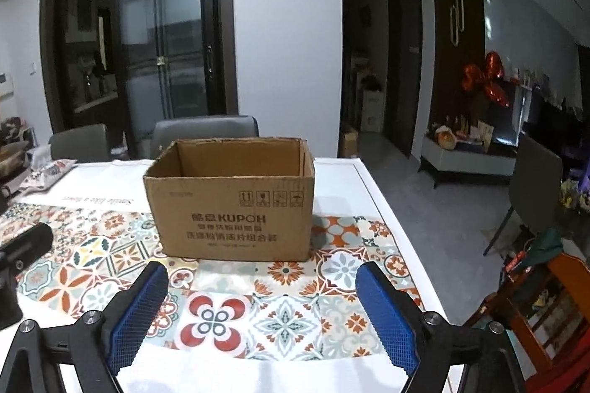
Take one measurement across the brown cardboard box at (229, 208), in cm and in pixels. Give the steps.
Physical span ≈ 20.3 cm
Edge pixels: (229, 139), (229, 259)
Span in pixels = 259 - 139 = 120 px
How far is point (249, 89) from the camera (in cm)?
138.0
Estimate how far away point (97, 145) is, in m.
0.879
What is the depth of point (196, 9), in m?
1.239
